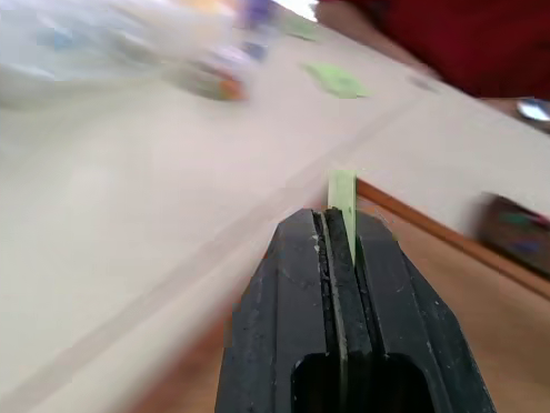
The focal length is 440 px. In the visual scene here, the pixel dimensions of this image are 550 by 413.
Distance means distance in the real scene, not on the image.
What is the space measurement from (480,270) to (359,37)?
0.633 metres

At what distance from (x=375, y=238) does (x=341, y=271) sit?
0.42 inches

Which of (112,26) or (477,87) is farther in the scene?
(477,87)

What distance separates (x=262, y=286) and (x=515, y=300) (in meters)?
0.334

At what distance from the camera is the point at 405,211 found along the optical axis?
38.2 centimetres

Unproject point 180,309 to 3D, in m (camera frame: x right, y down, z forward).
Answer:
(-0.055, 0.060, 0.259)

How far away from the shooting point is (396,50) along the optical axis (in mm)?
824

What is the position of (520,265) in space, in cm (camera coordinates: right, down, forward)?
(21.5, 5.2, 37.4)

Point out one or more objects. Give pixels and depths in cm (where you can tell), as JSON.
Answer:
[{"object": "note", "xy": [341, 195], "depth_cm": 9.2}, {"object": "tray", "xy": [486, 332]}]

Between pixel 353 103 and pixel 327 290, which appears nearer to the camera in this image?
pixel 327 290

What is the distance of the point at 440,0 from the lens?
775 mm

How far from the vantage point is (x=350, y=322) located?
2.50 inches

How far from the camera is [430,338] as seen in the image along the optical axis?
6.1 cm

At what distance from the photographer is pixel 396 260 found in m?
0.073

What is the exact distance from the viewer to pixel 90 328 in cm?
23.9

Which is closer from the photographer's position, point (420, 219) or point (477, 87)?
point (420, 219)

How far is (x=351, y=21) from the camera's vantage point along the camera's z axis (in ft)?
2.822

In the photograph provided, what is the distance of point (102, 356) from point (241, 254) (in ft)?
0.360
